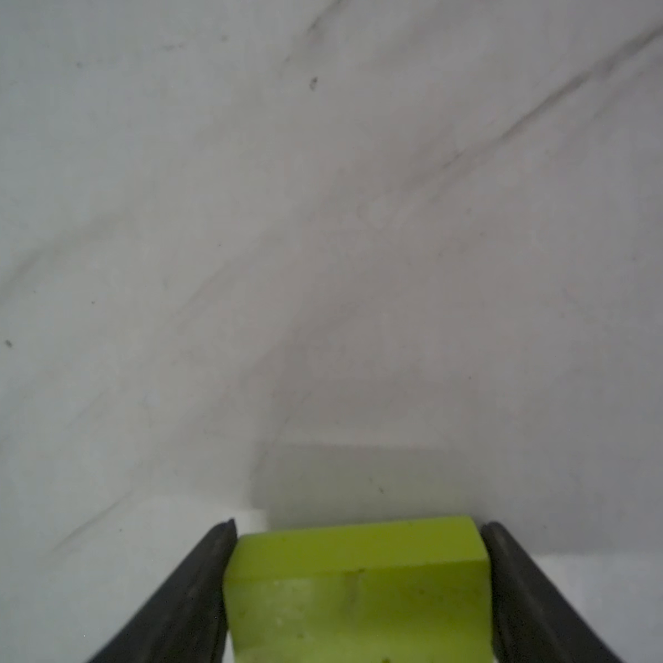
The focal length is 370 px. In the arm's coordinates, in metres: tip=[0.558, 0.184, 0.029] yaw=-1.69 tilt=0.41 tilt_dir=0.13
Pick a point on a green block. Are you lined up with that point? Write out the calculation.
Green block: pixel (378, 592)
Going straight down, the gripper lands at: (360, 542)
Error right in the image ≈ 0.005 m
Error up in the image ≈ -0.002 m
Image right, in the arm's axes = (cos(yaw), sin(yaw)) = (cos(-1.69), sin(-1.69)) = (-0.119, -0.993)
Image up, in the arm's axes = (-sin(yaw), cos(yaw)) = (0.993, -0.119)
Move = error right * image right + error up * image up = 0.005 * (-0.119, -0.993) + (-0.002) * (0.993, -0.119) = (-0.003, -0.005) m
New position = tip + move = (0.558, 0.184) + (-0.003, -0.005) = (0.555, 0.179) m
Length of the move = sqrt((-0.003)^2 + (-0.005)^2) = 0.006 m
Lined up (within 0.02 m)? 0.006 < 0.02, so yes
